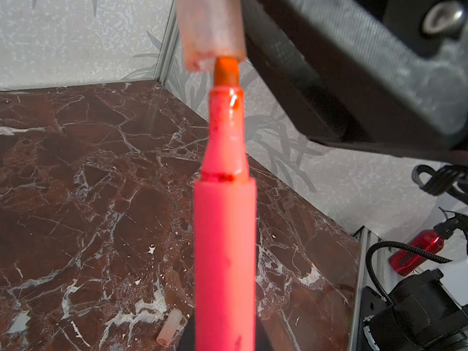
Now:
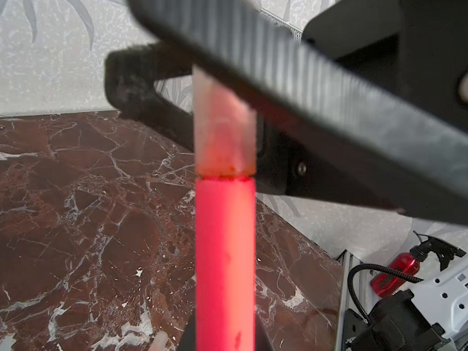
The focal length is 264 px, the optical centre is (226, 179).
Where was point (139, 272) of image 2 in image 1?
[151, 250]
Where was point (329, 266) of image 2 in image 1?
[347, 243]
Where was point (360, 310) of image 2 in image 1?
[378, 288]
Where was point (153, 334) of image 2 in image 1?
[167, 312]
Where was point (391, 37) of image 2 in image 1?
moved
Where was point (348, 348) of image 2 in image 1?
[366, 326]
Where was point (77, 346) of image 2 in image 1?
[91, 323]
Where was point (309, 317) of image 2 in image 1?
[325, 294]
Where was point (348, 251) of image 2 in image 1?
[366, 227]
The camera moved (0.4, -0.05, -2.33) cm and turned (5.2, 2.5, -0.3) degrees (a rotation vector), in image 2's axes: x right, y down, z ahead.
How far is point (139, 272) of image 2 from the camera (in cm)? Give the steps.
Same point in image 1: (151, 250)
Lens distortion: small, but non-square pixels can throw off triangulation
Depth ≈ 38.5 cm
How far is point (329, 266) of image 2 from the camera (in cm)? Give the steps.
Same point in image 1: (347, 243)
Lens distortion: small, but non-square pixels can throw off triangulation
Depth ≈ 62.6 cm
